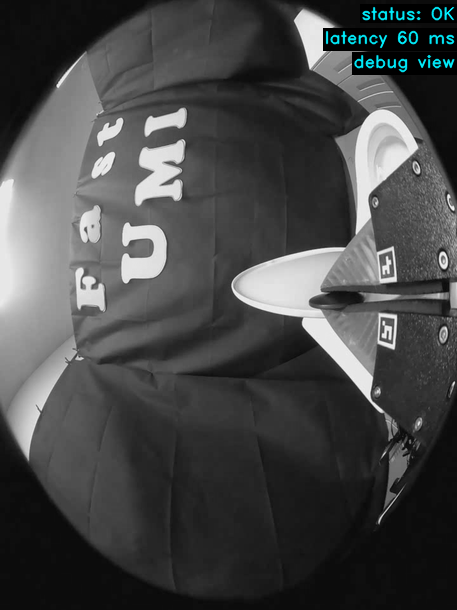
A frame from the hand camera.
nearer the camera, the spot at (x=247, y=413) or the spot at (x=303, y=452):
spot at (x=303, y=452)
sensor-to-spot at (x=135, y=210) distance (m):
0.922
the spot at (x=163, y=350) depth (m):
1.014
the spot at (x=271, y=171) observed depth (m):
0.867
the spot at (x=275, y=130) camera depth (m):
0.809
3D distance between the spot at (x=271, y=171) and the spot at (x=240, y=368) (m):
1.017
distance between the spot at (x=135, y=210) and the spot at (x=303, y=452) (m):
1.416
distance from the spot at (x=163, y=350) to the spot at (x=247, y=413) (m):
0.566
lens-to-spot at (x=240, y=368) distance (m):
1.035
